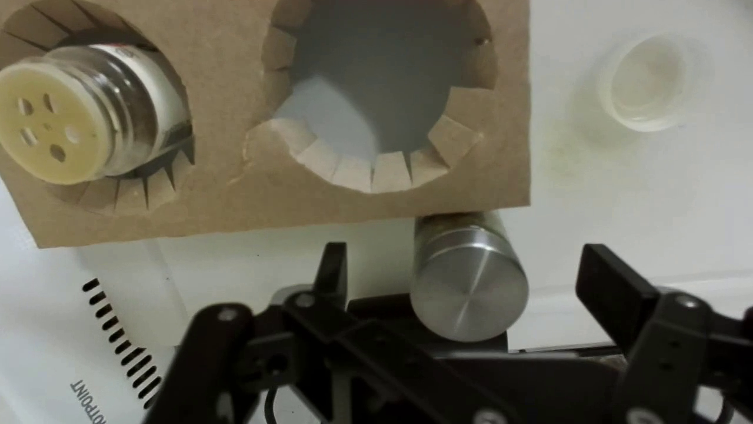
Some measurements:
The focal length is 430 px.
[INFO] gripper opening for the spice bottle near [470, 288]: 4.3 cm
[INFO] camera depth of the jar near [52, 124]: 13.7 cm
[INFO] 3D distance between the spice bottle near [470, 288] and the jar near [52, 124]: 15.1 cm
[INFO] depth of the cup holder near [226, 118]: 16.1 cm
